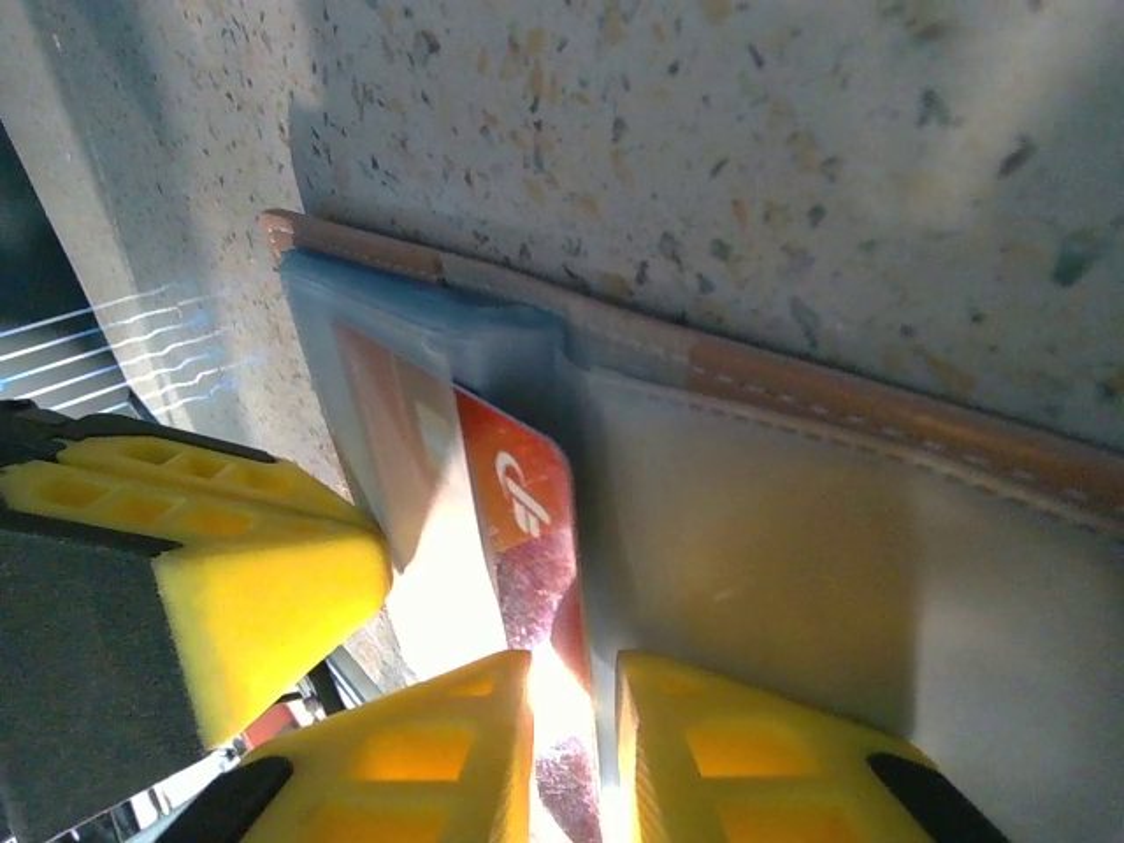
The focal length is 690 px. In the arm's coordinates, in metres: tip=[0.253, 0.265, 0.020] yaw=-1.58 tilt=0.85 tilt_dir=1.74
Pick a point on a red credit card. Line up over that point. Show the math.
Red credit card: at (529, 510)
Going straight down, the gripper lands at: (576, 682)
Gap right in the picture ≈ -0.007 m
Gap up in the picture ≈ 0.027 m
Picture right, in the arm's axes = (cos(yaw), sin(yaw)) = (cos(-1.58), sin(-1.58)) = (-0.009, -1.000)
Picture up, in the arm's axes = (-sin(yaw), cos(yaw)) = (1.000, -0.009)
Move = gap right × picture right + gap up × picture up = -0.007 × (-0.009, -1.000) + 0.027 × (1.000, -0.009) = (0.027, 0.007) m
Target = tip + move = (0.253, 0.265) + (0.027, 0.007) = (0.280, 0.272) m
Length of the move = √(0.027² + 0.007²) = 0.028 m
Lined up before the move (within 0.02 m)? 0.028 ≥ 0.02, so no
